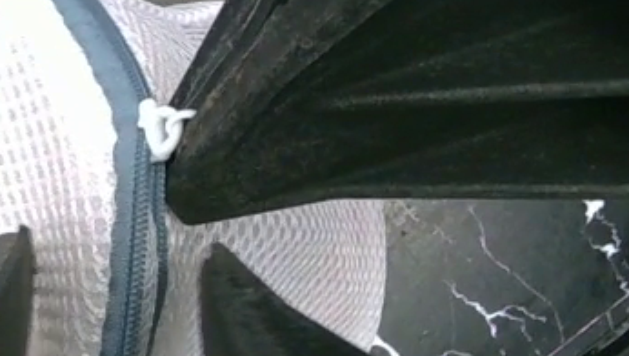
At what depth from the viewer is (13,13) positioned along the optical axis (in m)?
0.136

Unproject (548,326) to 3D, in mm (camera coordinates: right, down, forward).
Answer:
(93, 61, 359)

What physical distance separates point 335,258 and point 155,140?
3.08 inches

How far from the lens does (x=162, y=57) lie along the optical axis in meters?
0.152

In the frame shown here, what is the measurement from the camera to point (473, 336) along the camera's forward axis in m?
0.352

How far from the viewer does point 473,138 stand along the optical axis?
5.10 inches

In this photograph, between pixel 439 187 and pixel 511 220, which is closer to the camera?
pixel 439 187

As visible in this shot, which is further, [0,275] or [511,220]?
[511,220]

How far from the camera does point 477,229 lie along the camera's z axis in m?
0.351

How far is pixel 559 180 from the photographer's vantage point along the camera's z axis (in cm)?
12.5

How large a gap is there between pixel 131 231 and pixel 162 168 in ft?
0.039

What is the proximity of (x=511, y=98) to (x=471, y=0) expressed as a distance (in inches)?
0.55

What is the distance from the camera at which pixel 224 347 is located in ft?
0.343

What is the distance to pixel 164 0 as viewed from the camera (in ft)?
1.038

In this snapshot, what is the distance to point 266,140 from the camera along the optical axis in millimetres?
122

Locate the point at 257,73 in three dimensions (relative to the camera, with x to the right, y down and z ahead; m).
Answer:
(-0.008, -0.015, 0.111)

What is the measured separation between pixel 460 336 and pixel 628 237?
0.081 m

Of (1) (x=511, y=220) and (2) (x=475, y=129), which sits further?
(1) (x=511, y=220)

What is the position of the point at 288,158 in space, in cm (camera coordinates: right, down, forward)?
(-0.5, -0.3, 12.7)

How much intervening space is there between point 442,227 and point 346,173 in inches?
8.72
